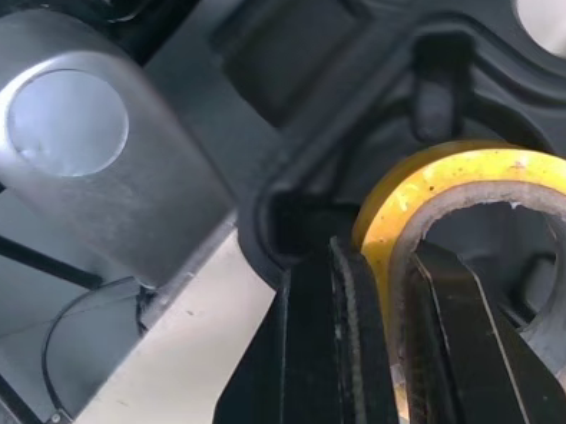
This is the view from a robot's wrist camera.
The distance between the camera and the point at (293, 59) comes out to 11.6 centimeters.
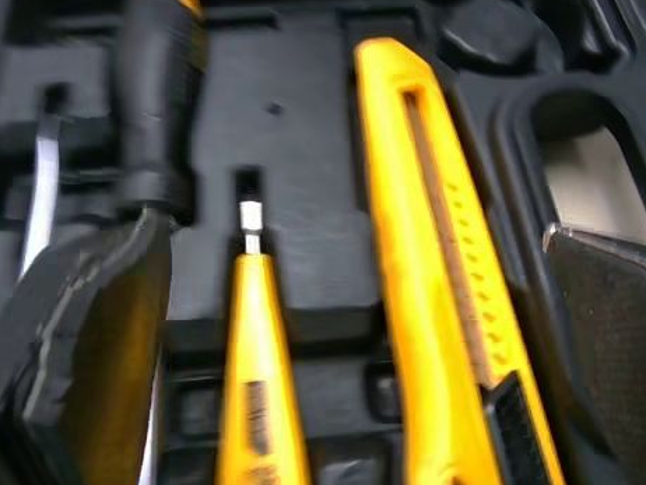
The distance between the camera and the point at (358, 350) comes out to 13.0 centimeters.
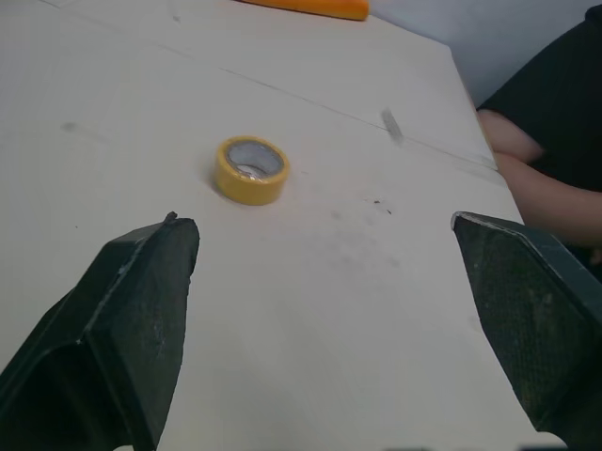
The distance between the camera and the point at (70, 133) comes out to 23.2 centimeters.
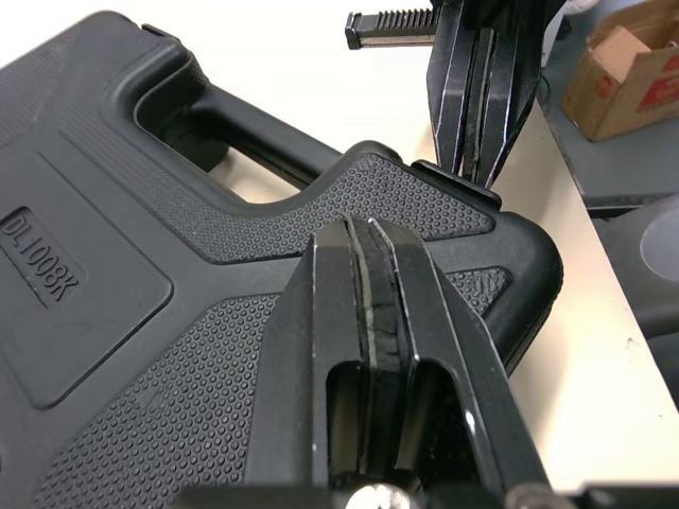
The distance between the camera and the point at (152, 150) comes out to 15.5 centimeters.
